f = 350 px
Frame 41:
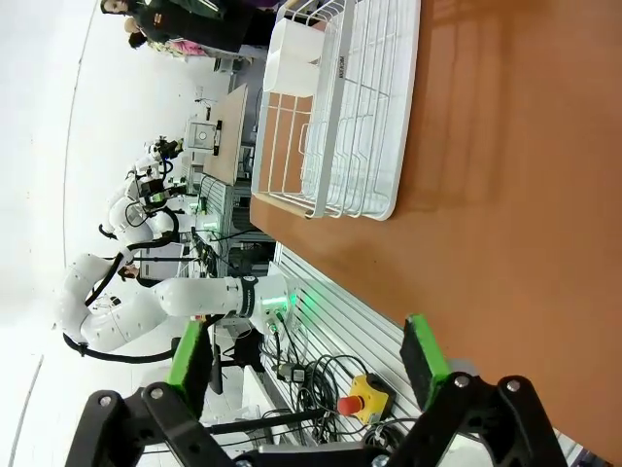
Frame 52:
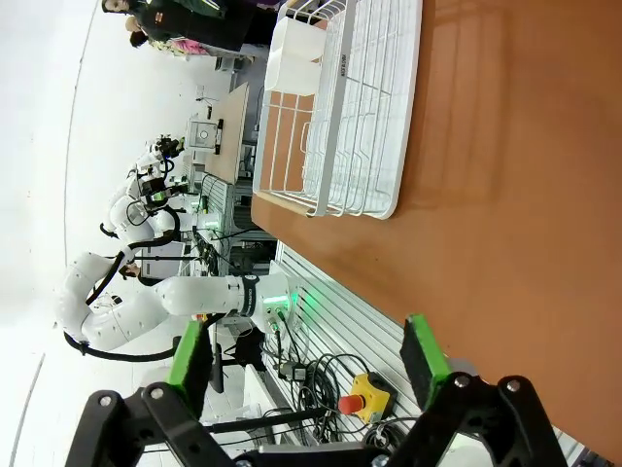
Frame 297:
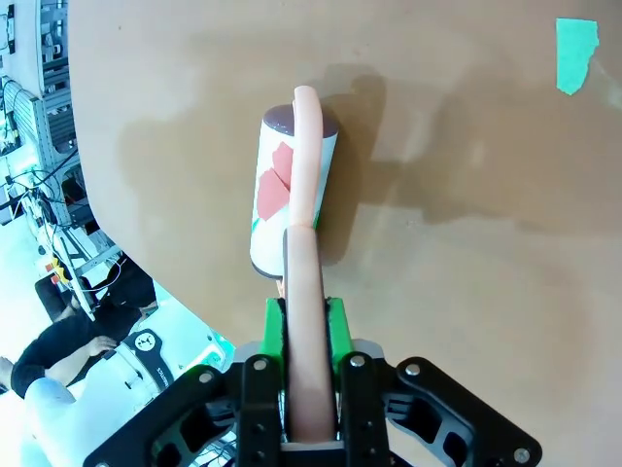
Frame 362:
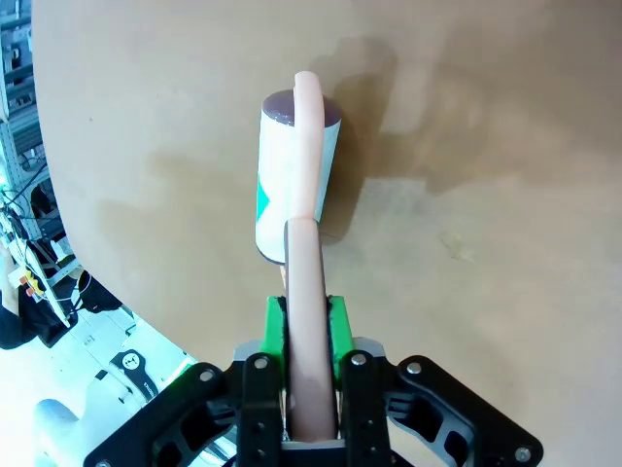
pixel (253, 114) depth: 22.7 centimetres
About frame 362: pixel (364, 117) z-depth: 19.2 centimetres
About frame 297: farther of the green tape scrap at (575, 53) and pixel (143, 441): The green tape scrap at (575, 53)
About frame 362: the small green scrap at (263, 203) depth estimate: 20.2 centimetres
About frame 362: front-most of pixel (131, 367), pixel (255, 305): Pixel (255, 305)
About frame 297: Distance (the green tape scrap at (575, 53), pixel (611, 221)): 8.0 centimetres
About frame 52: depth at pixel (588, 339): 25.5 centimetres
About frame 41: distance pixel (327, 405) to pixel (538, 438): 83.0 centimetres
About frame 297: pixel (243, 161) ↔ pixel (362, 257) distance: 11.2 centimetres
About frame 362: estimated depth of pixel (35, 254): 128.5 centimetres
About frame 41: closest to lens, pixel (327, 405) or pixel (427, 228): Pixel (427, 228)
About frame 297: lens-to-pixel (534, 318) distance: 17.2 centimetres
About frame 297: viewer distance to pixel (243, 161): 25.4 centimetres
